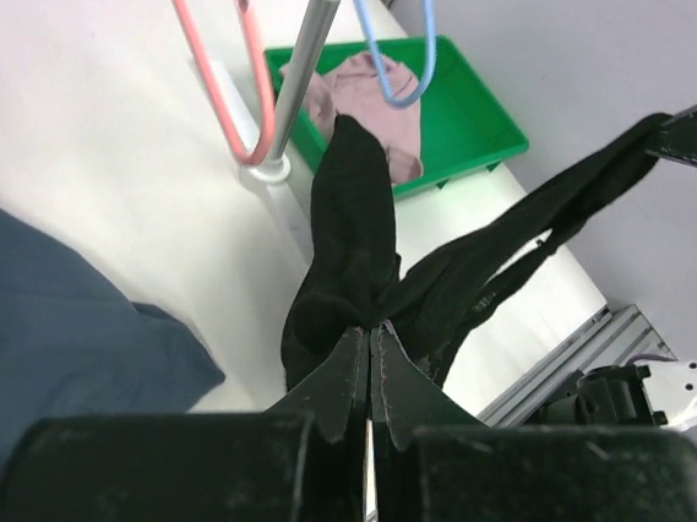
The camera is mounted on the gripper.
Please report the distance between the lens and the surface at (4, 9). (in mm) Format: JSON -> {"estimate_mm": 565}
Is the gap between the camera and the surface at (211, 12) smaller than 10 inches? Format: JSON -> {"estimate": false}
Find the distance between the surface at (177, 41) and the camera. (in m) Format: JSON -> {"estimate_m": 0.648}
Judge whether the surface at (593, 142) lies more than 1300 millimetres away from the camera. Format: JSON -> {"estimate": false}
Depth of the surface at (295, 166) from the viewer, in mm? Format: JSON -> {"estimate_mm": 626}
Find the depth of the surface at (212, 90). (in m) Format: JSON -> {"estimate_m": 0.605}
